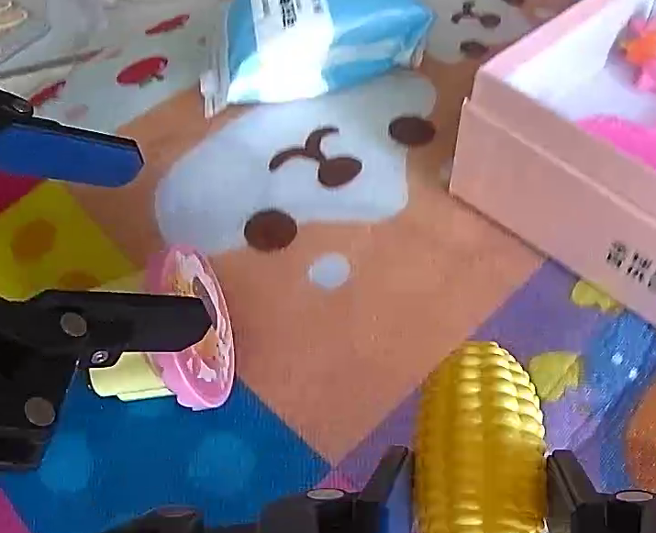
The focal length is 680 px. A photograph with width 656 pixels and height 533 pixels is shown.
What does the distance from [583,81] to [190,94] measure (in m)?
0.21

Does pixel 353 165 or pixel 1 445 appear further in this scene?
pixel 353 165

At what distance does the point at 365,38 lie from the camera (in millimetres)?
323

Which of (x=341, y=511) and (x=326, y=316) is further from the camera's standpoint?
(x=326, y=316)

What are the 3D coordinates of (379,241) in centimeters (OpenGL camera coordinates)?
(2.1, 1.0, -28.8)

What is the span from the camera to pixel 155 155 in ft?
1.06

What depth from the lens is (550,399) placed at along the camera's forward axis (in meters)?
0.24

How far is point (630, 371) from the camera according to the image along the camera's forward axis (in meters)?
0.24

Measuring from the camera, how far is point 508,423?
12.6cm

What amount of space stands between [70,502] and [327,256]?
5.58 inches

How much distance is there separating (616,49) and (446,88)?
104 millimetres

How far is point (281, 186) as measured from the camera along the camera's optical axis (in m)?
0.31

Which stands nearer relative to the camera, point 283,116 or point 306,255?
point 306,255

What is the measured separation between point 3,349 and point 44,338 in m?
0.01

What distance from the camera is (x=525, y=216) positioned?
0.28m

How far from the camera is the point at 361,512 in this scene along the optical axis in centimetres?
9.7

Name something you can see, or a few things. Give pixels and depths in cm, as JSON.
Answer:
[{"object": "golden toy corn cob", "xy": [480, 471], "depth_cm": 12.0}]

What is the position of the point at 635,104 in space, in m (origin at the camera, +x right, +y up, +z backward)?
(0.162, 0.090, -0.336)
